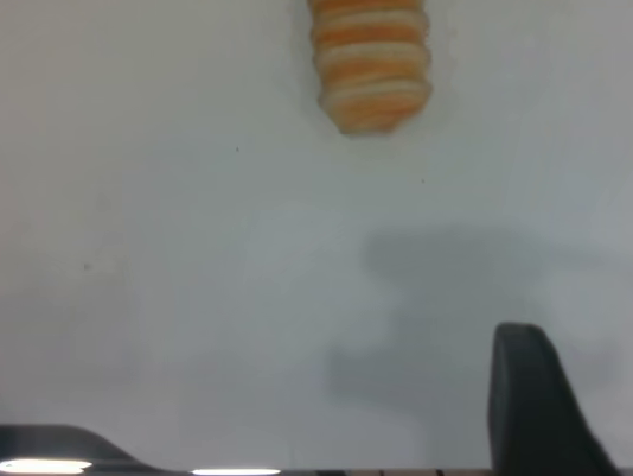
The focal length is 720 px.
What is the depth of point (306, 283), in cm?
40.4
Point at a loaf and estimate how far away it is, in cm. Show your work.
Position in the image: (369, 19)
Opposite edges: (312, 22), (426, 13)
Span in the image = √((426 - 312)² + (22 - 13)²) = 114 px
True span ≈ 6.1 cm
Depth = focal length · true span / span in the image = 720 · 6.1 / 114 = 38.5 cm
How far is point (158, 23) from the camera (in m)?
0.41
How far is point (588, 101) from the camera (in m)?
0.42
